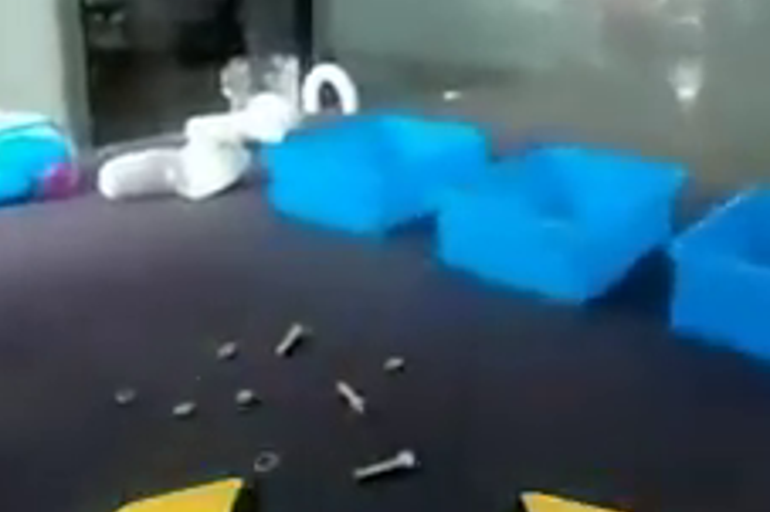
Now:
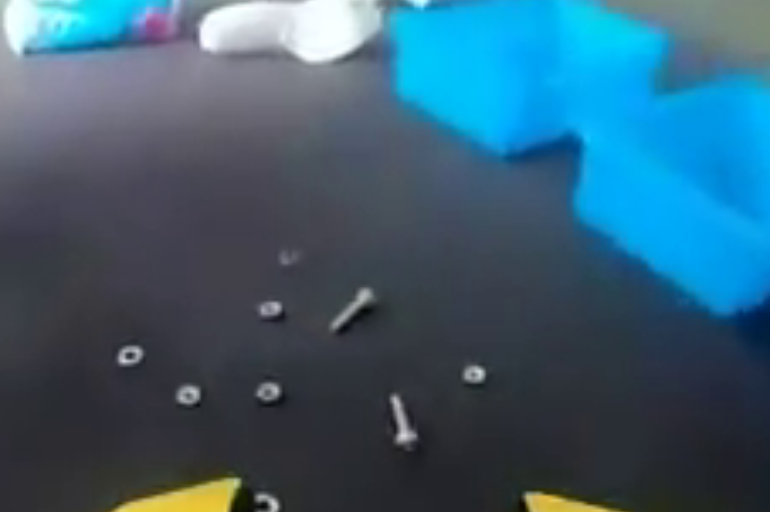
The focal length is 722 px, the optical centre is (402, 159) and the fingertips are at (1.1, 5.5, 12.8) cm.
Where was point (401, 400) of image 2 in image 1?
[348, 385]
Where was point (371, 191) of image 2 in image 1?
[276, 273]
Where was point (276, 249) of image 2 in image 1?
[209, 336]
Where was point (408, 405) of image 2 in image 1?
[354, 386]
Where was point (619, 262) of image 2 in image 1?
[489, 290]
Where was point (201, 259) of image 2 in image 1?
[155, 331]
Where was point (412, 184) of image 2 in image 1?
[307, 266]
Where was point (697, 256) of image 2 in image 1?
[546, 267]
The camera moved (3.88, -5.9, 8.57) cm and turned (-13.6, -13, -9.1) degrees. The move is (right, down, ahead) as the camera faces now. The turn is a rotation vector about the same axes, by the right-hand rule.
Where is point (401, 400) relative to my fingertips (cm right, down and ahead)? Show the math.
Match in image 1: (348, 385)
Lens distortion: small
Without the rotation = (348, 385) rotated by (13.6, 13, 9.1) degrees = (491, 209)
Shift in y = 209 - 400 = -191 px
Pixels from centre = 209 - 159 = 50 px
Depth = (focal length * move down - pixels from centre * move ahead) / shift = (722 * (-5.9) - 50 * 8.57) / (-191) = (-4259.8 - 428.5) / (-191) = -4688.3 / (-191) = 24.5 cm
Right of the camera ~ 0.0 cm
Down from the camera ~ 8.6 cm
From the fingertips = (right, down, depth) - fingertips = (0.0, 8.6, 24.5) - (1.1, 5.5, 12.8) = (-1.1, 3.1, 11.7) cm
Between the fingers? no
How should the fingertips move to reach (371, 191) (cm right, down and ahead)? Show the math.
Match in image 1: (276, 273)
Lens distortion: small
Without the rotation = (276, 273) rotated by (13.6, 13, 9.1) degrees = (439, 92)
Shift in y = 92 - 191 = -99 px
Pixels from centre = 92 - 159 = -67 px
Depth = (focal length * move down - pixels from centre * move ahead) / shift = (722 * (-5.9) - (-67) * 8.57) / (-99) = (-4259.8 - (-574.19)) / (-99) = -3685.61 / (-99) = 37.2 cm
Right of the camera = (x - centre x) * depth / focal length = (371 - 402) * 37.2 / 722 = -1.6 cm
Down from the camera = (y - centre y) * depth / focal length = (191 - 159) * 37.2 / 722 = 1.6 cm
From the fingertips = (right, down, depth) - fingertips = (-1.6, 1.6, 37.2) - (1.1, 5.5, 12.8) = (-2.7, -3.9, 24.4) cm
Between the fingers? no
